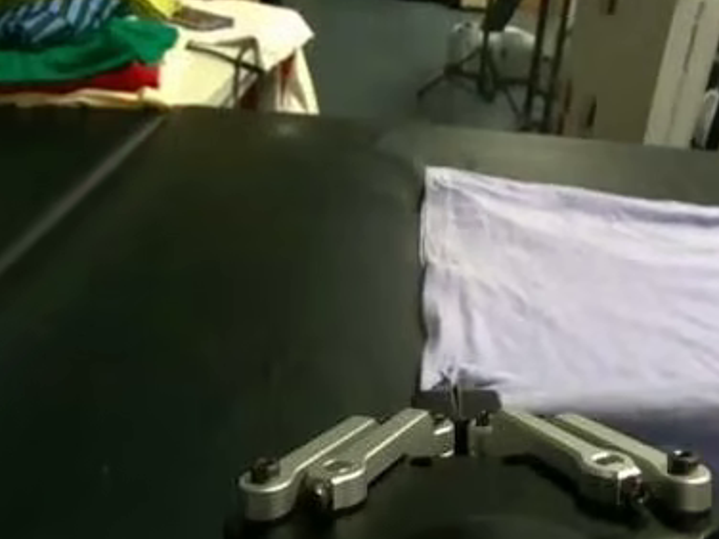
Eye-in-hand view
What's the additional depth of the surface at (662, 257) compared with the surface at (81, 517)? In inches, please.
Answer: 7.3 inches.
